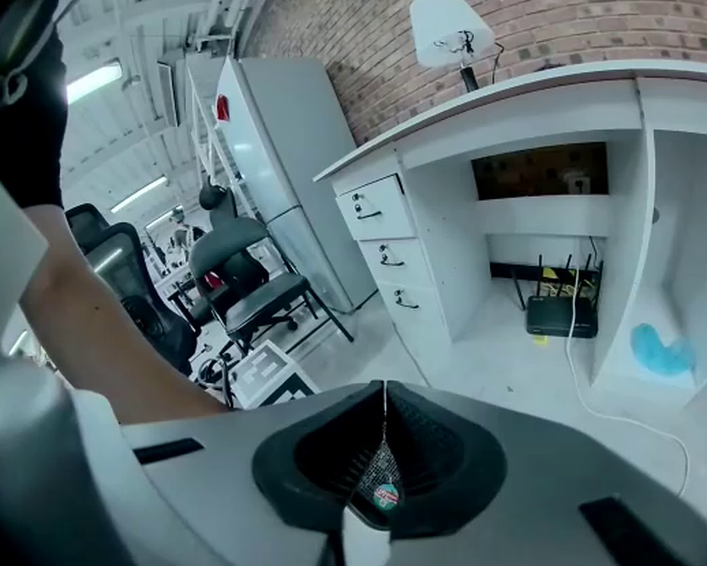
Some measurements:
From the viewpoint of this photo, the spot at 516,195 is 668 mm away.
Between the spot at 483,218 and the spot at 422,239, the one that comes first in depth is the spot at 422,239.
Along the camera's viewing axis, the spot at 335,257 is 1107 mm out.
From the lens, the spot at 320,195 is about 1011 mm away.
